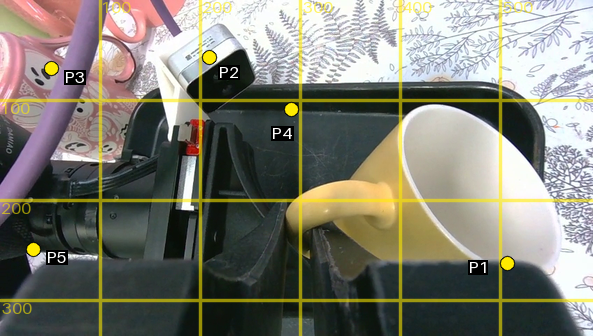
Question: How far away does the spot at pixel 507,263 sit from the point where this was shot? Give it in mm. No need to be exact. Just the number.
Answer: 34

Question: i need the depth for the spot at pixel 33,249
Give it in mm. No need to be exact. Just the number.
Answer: 168

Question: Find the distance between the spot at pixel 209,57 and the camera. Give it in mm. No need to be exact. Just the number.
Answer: 169

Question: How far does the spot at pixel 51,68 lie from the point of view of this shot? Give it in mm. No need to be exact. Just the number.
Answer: 253

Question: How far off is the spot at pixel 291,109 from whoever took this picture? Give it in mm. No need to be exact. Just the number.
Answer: 263

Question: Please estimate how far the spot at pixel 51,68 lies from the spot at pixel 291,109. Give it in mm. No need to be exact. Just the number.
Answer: 207

